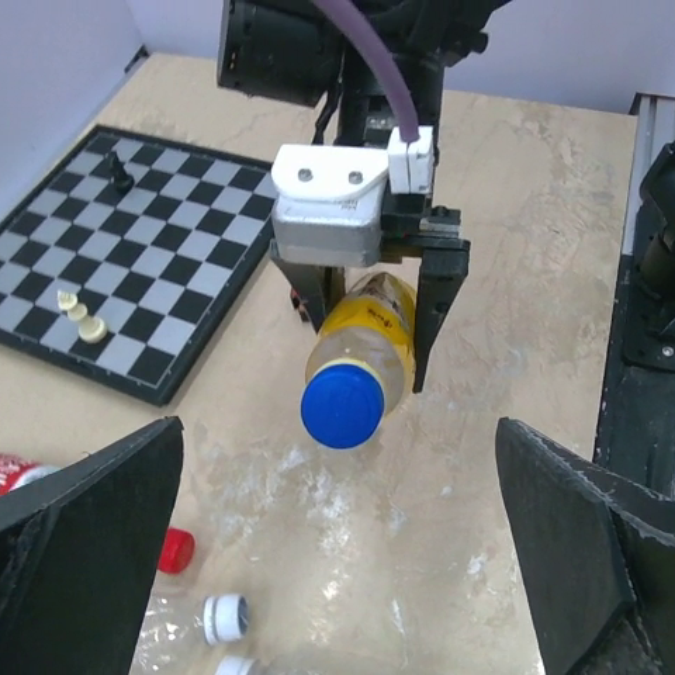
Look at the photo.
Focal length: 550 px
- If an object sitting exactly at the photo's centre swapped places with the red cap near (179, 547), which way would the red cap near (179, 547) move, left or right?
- right
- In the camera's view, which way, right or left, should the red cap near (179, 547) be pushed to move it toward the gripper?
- right
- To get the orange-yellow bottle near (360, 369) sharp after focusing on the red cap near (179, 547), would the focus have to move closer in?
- yes
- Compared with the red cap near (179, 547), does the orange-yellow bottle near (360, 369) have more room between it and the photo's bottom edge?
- yes
